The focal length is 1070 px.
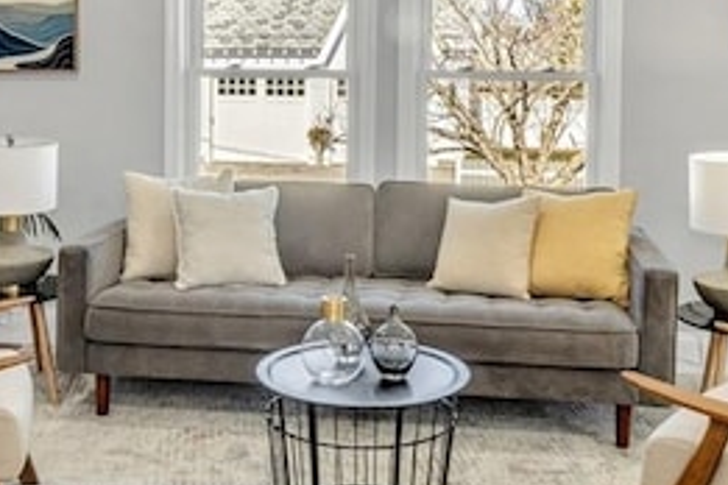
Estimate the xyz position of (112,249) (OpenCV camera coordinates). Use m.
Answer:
(-1.00, 0.03, 4.19)

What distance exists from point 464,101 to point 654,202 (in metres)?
0.94

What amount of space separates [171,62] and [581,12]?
1.89 metres

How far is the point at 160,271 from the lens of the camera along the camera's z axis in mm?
4213

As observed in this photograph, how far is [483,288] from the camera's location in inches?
163

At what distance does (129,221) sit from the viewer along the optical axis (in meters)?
4.29

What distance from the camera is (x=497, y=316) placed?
389 cm

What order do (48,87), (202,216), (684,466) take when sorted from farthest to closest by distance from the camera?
(48,87) > (202,216) > (684,466)

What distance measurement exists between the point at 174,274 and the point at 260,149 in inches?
39.0

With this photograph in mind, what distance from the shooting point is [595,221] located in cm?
416

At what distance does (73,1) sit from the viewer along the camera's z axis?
484cm

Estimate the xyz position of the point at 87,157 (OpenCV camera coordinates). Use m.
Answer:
(-1.31, -0.40, 4.95)

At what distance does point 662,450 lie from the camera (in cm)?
278

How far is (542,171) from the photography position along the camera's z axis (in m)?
5.01

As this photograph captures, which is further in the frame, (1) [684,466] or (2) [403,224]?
(2) [403,224]

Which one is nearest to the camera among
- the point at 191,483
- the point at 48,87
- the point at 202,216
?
the point at 191,483

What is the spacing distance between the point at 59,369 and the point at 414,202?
1602mm

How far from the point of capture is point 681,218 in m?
4.90

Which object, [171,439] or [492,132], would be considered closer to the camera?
[171,439]

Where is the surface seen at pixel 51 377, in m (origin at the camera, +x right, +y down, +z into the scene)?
(-1.22, 0.53, 4.16)

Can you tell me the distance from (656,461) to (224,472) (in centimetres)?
142

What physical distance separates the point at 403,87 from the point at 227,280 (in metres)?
1.33

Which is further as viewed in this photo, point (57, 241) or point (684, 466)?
point (57, 241)
